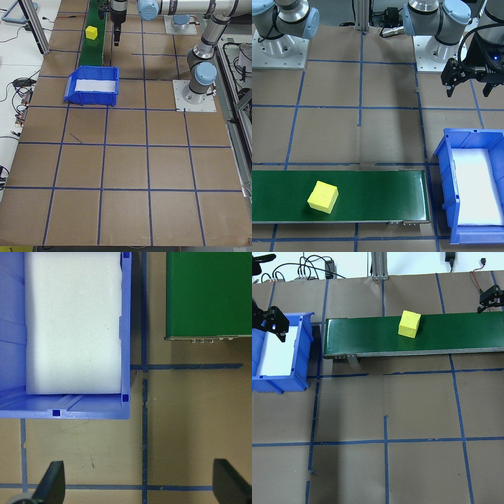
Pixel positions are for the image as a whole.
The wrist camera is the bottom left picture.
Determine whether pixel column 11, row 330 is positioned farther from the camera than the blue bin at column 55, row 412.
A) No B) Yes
B
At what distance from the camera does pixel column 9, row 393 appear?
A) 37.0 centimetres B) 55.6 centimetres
A
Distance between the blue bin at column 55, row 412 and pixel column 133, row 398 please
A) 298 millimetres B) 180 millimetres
B
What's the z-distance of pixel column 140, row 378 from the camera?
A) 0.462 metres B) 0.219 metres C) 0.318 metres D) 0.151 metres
A
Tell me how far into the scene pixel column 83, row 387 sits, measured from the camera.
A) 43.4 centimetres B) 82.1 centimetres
A
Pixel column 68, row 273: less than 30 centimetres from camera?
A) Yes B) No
B
